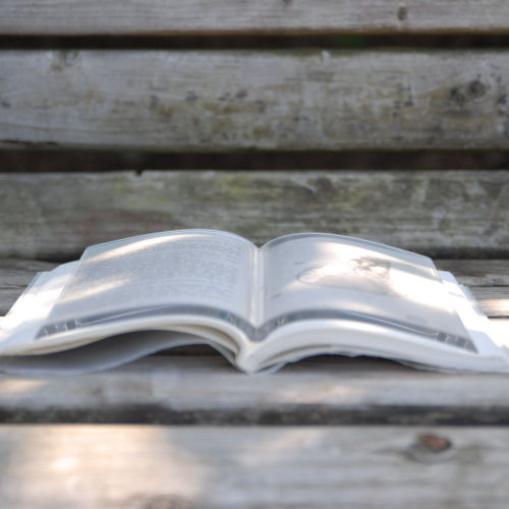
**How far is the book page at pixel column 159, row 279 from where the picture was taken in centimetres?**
Approximately 49.6 centimetres.

